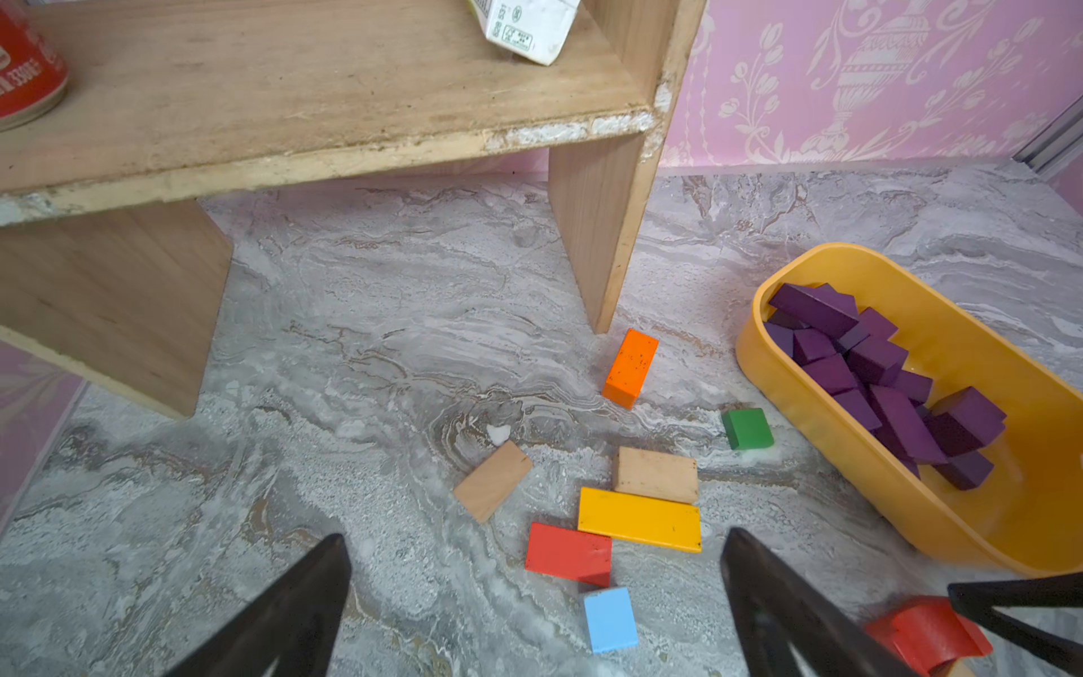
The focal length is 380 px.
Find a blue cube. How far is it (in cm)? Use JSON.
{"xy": [611, 621], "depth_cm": 24.1}
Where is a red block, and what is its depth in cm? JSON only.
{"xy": [566, 553], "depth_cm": 27.3}
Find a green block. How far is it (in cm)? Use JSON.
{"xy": [746, 421], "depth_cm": 32.2}
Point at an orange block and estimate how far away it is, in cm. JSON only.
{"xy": [633, 360], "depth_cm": 33.4}
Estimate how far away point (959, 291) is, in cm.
41.0
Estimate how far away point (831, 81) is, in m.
0.456
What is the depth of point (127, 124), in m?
0.189
